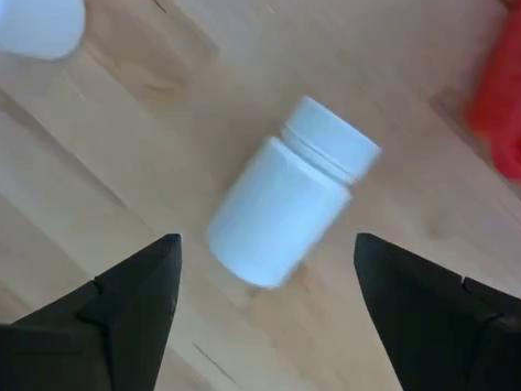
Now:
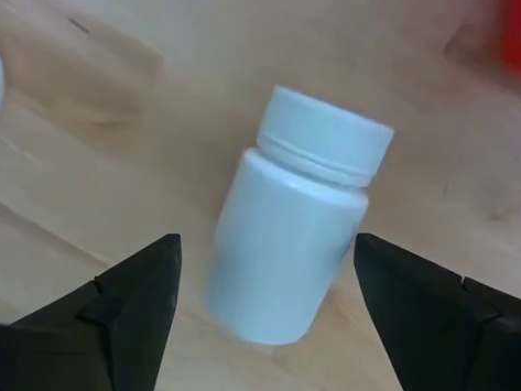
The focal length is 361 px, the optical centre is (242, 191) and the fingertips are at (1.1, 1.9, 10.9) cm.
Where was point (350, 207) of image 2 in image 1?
[339, 197]
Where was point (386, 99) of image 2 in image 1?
[379, 125]
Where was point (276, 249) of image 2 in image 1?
[278, 215]
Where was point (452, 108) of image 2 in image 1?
[424, 145]
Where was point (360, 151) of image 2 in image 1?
[355, 158]
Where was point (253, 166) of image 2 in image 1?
[277, 150]
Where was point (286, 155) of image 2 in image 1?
[304, 148]
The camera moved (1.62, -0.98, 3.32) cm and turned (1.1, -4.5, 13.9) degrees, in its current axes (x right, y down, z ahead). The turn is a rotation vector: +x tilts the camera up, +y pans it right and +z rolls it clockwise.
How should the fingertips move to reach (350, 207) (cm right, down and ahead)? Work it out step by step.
In image 1: (339, 197)
Lens distortion: small
With the camera's turn undone = (339, 197) rotated by (-1.1, 4.5, -13.9) degrees = (369, 177)
Shift in y = 177 − 207 = -30 px
Pixels from centre = 177 − 191 = -14 px
Depth = (focal length × move down − pixels from centre × move ahead) / shift = (361 × (-0.98) − (-14) × 3.32) / (-30) = (-353.78 − (-46.48)) / (-30) = -307.3 / (-30) = 10.2 cm
Right of the camera = (x − centre x) × depth / focal length = (350 − 242) × 10.2 / 361 = 3.1 cm
Down from the camera = (y − centre y) × depth / focal length = (207 − 191) × 10.2 / 361 = 0.5 cm
From the fingertips = (right, down, depth) − fingertips = (3.1, 0.5, 10.2) − (1.1, 1.9, 10.9) = (2.0, -1.4, -0.7) cm
Between the fingers? maybe
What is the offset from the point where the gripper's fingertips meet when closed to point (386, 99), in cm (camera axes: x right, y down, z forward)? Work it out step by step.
In image 1: (379, 125)
Lens distortion: small
With the camera's turn undone = (379, 125) rotated by (-1.1, 4.5, -13.9) degrees = (392, 95)
Shift in x = 392 − 386 = 6 px, too small to triangulate
Depth by eye ≈ 11.7 cm
Right of the camera = (x − centre x) × depth / focal length = (386 − 242) × 11.7 / 361 = 4.7 cm
Down from the camera = (y − centre y) × depth / focal length = (99 − 191) × 11.7 / 361 = -3.0 cm
From the fingertips = (right, down, depth) − fingertips = (4.7, -3.0, 11.7) − (1.1, 1.9, 10.9) = (3.6, -4.9, 0.8) cm
Between the fingers? no
